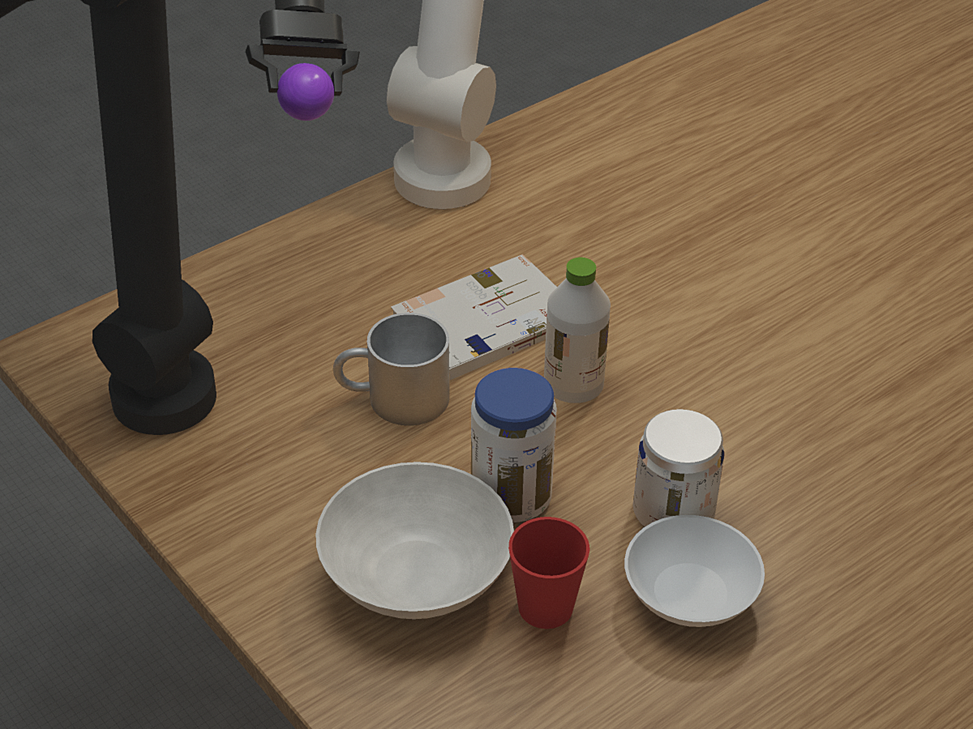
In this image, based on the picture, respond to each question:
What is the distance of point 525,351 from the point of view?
5.836ft

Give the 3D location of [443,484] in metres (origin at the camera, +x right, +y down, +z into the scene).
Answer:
(-0.042, 0.117, 1.574)

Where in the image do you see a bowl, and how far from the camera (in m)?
(414, 539), 1.570 m

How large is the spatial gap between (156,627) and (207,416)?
2.341 ft

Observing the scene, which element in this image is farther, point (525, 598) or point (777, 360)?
point (777, 360)

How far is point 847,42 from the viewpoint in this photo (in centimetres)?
226.0

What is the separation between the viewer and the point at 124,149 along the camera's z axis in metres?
1.45

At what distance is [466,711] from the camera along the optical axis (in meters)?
1.43

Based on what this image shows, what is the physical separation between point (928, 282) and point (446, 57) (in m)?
0.61

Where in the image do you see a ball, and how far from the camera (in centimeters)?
(305, 91), 159.5 centimeters

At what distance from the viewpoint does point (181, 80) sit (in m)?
3.36

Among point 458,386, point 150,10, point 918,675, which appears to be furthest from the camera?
point 458,386

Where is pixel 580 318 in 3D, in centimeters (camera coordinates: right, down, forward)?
(9.5, -4.6, 164.3)

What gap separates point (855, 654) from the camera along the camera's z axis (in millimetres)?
1480

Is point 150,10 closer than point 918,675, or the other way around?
point 150,10

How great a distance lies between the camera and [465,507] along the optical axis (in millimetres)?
1568

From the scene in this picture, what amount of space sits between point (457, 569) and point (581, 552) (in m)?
0.14

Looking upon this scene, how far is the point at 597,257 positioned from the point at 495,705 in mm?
643

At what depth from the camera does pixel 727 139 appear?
2082 millimetres
